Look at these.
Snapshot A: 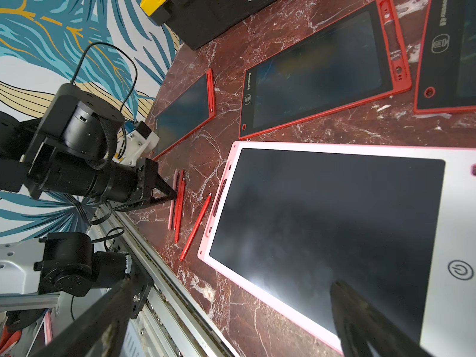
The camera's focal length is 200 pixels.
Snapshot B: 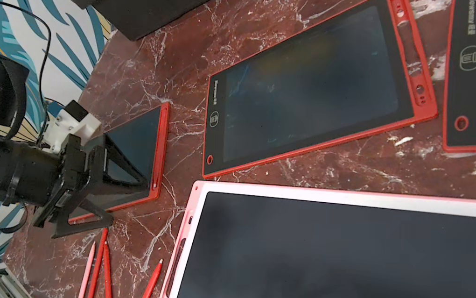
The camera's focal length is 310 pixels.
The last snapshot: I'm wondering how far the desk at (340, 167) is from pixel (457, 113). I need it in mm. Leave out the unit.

87

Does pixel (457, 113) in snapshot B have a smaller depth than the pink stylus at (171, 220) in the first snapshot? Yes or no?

yes

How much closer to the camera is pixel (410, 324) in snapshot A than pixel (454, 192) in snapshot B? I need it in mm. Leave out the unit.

72

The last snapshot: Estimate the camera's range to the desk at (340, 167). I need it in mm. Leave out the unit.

289

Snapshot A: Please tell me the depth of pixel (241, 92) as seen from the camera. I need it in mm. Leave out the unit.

381

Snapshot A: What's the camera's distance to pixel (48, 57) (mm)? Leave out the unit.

474

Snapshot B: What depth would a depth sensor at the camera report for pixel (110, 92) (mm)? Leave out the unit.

580

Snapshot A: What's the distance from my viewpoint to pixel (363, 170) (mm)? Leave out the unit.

218

